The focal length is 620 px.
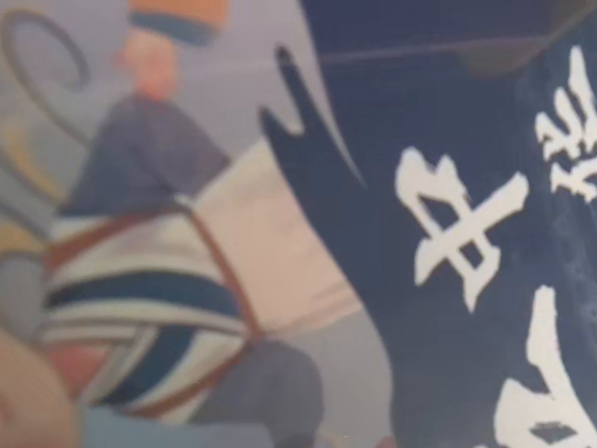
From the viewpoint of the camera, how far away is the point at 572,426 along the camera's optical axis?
0.080 m

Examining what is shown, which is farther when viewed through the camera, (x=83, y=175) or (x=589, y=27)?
(x=589, y=27)

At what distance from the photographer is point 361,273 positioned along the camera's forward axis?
0.076m

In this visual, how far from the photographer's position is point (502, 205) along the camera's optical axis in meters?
0.079

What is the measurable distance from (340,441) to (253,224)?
2.6 cm

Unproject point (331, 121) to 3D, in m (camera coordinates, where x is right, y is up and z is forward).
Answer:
(0.004, 0.010, 0.072)

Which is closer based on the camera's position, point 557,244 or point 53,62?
point 53,62

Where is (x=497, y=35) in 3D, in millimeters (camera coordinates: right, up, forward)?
(26, 23, 82)

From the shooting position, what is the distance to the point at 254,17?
0.069 metres

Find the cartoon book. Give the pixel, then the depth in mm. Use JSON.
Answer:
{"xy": [572, 235], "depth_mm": 83}

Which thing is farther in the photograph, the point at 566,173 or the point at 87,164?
the point at 566,173

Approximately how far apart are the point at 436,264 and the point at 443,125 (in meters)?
0.016

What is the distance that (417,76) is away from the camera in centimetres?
7.8

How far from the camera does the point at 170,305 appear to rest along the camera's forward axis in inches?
2.61

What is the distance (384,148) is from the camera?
0.247 ft

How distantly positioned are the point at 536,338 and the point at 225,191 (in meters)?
0.043

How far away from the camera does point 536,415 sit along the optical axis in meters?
0.078
